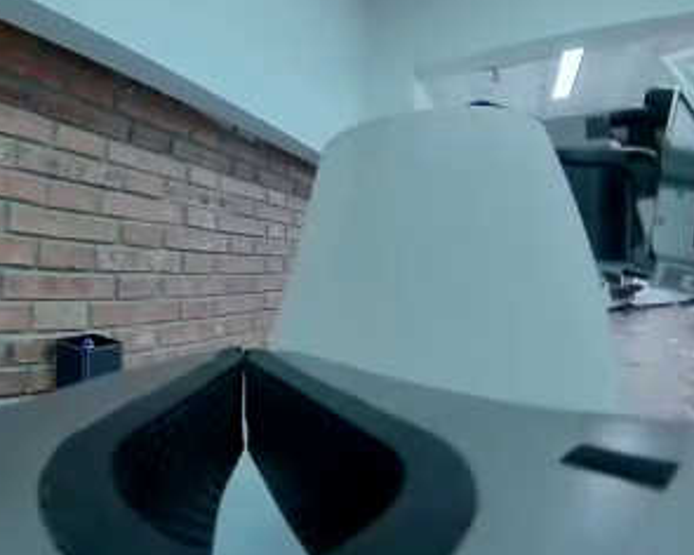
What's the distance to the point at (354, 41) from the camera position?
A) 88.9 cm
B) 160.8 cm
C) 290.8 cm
B
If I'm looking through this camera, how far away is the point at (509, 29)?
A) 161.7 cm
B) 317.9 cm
A
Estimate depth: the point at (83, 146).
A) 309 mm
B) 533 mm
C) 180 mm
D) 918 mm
B
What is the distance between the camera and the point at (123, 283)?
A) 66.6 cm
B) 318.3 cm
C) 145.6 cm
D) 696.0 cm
A
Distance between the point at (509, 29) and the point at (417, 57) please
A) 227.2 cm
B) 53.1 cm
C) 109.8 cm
B
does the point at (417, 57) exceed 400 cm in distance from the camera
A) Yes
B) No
B
